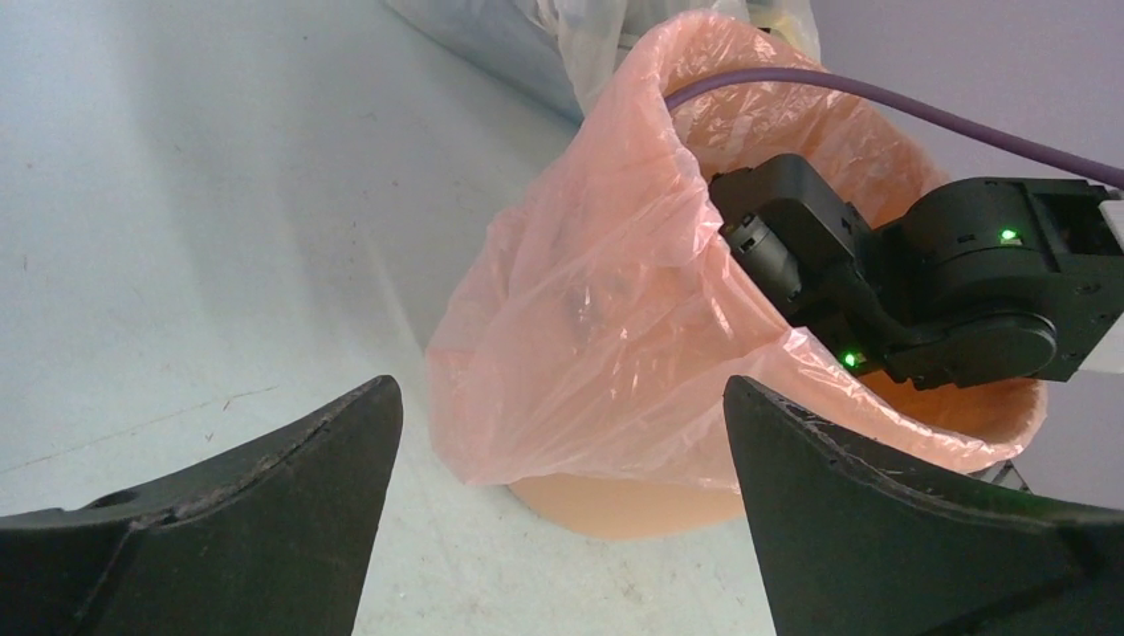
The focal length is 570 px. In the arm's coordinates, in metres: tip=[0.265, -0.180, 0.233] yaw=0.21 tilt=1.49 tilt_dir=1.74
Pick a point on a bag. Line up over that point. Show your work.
Bag: pixel (610, 317)
Where the gripper would land: (370, 557)
Error right in the image ≈ 0.037 m
Error up in the image ≈ 0.052 m
Image right, in the arm's axes = (cos(yaw), sin(yaw)) = (cos(0.21), sin(0.21)) = (0.978, 0.208)
Image up, in the arm's axes = (-sin(yaw), cos(yaw)) = (-0.208, 0.978)
Move = error right × image right + error up × image up = 0.037 × (0.978, 0.208) + 0.052 × (-0.208, 0.978) = (0.025, 0.059) m
Target = tip + move = (0.265, -0.180) + (0.025, 0.059) = (0.290, -0.121) m
Length of the move = √(0.025² + 0.059²) = 0.064 m
Already lined up (within 0.02 m)? 0.064 ≥ 0.02, so no
